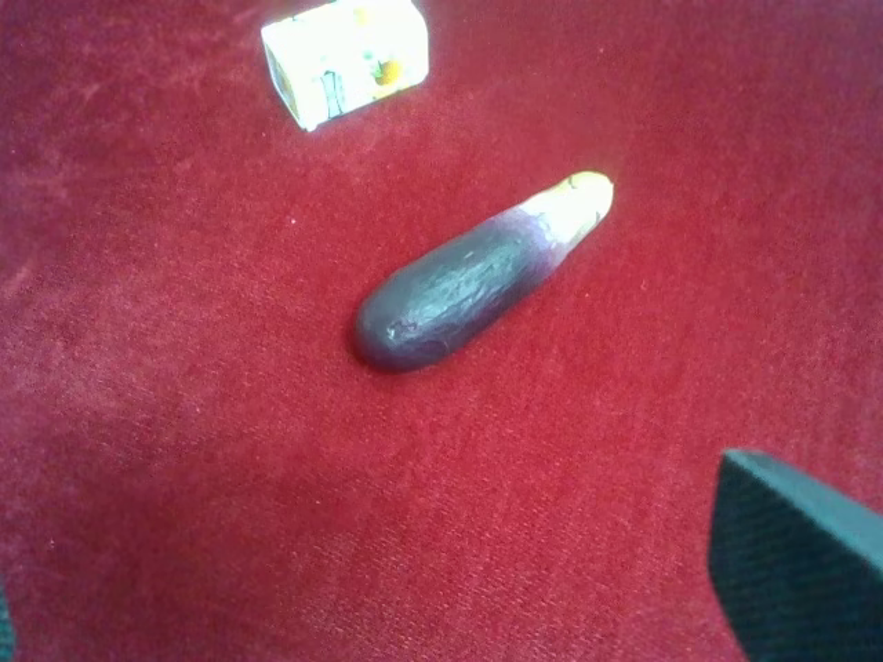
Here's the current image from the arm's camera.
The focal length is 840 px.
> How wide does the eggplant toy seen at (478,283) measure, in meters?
0.039m
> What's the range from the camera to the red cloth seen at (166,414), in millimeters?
380mm
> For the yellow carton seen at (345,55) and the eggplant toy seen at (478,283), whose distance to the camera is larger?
the yellow carton
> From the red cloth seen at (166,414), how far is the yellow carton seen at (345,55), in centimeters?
20.1cm
